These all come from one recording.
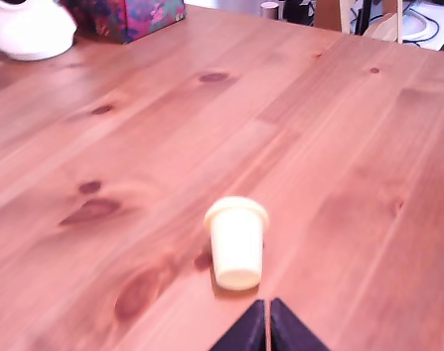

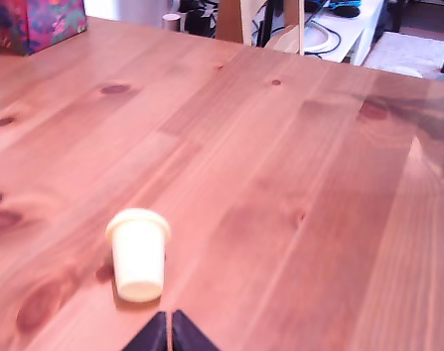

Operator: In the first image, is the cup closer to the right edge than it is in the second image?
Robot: yes
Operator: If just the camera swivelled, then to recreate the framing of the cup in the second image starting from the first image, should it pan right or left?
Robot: right
